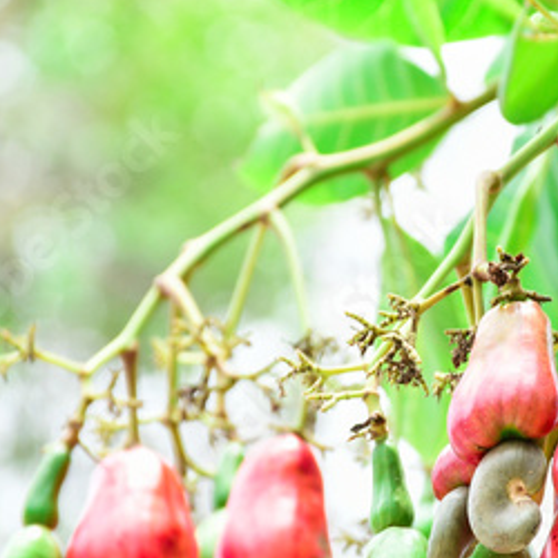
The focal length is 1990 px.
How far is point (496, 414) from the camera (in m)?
0.573
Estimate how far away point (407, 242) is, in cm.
91.5
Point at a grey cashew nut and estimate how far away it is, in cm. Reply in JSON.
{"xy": [507, 496], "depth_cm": 57.0}
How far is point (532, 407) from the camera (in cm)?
57.2
